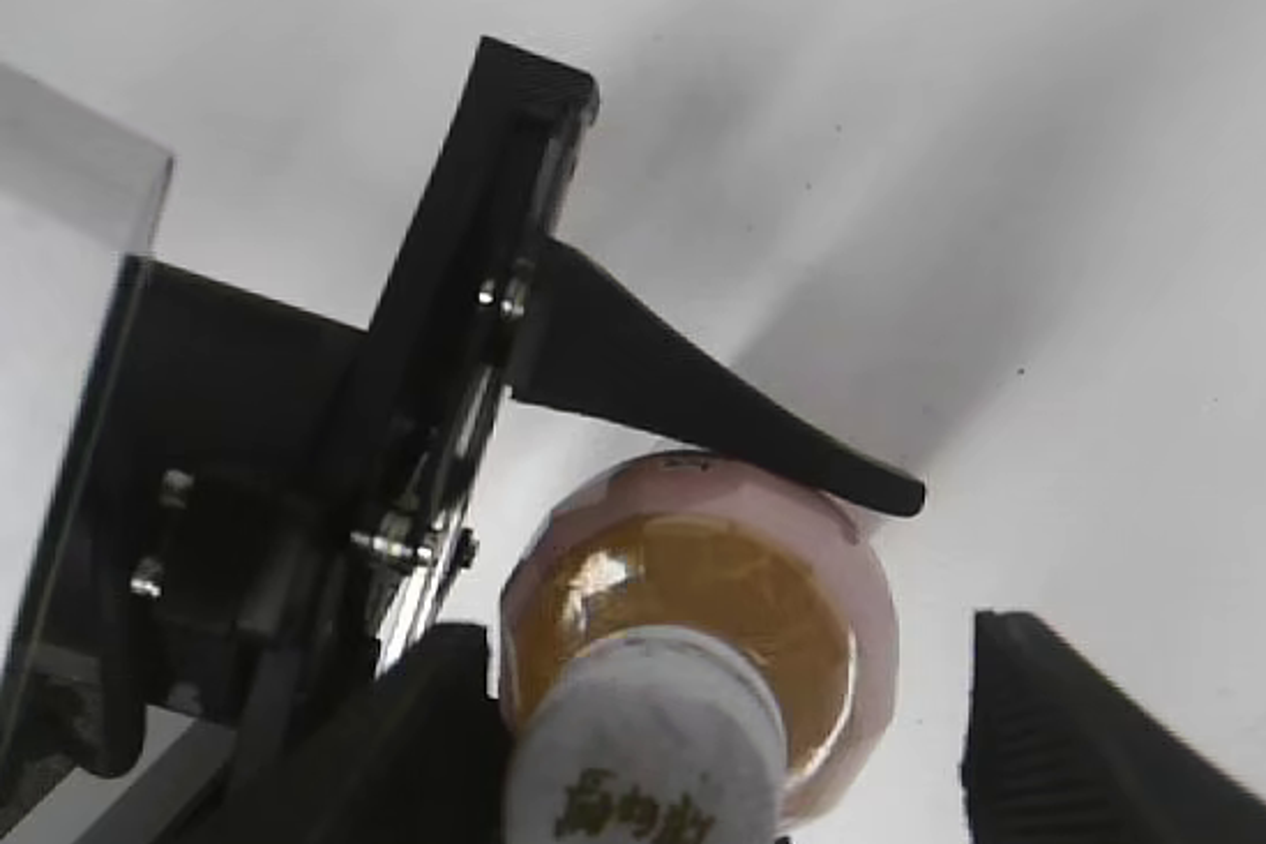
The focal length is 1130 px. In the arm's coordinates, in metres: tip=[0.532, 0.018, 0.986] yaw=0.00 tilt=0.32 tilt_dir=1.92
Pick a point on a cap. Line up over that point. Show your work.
Cap: pixel (646, 787)
Spot straight below the gripper: (737, 690)
Gap right in the picture ≈ -0.010 m
Gap up in the picture ≈ -0.009 m
Picture right, in the arm's axes = (cos(yaw), sin(yaw)) = (cos(0.00), sin(0.00)) = (1.000, 0.000)
Picture up, in the arm's axes = (-sin(yaw), cos(yaw)) = (0.000, 1.000)
Move = gap right × picture right + gap up × picture up = -0.010 × (1.000, 0.000) + (-0.009) × (0.000, 1.000) = (-0.010, -0.009) m
Goal = tip + move = (0.532, 0.018) + (-0.010, -0.009) = (0.522, 0.009) m
Length of the move = √((-0.010)² + (-0.009)²) = 0.013 m
Lined up already (within 0.02 m)? 0.013 < 0.02, so yes
